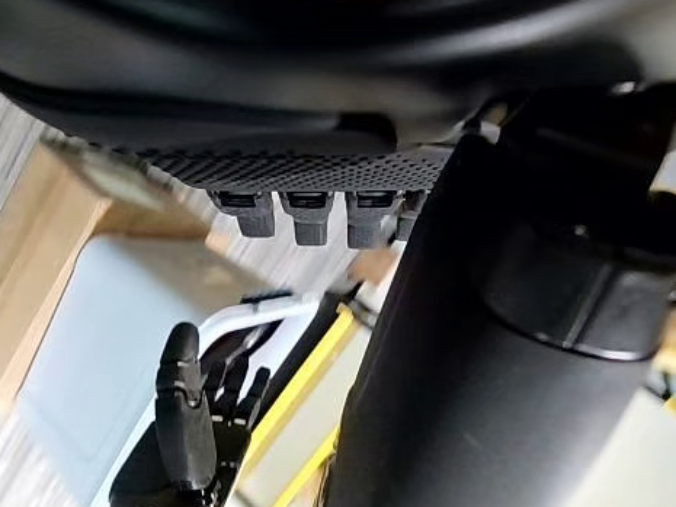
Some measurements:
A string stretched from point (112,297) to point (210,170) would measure 28.3 inches.
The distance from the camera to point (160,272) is 27.4 inches.
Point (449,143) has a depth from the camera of 2.4 inches.
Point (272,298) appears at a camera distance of 30.3 inches.
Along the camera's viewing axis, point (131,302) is 27.5 inches out.
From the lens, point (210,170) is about 3.6 inches away.
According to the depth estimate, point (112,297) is 28.3 inches from the camera.
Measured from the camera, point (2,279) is 31.0 inches away.
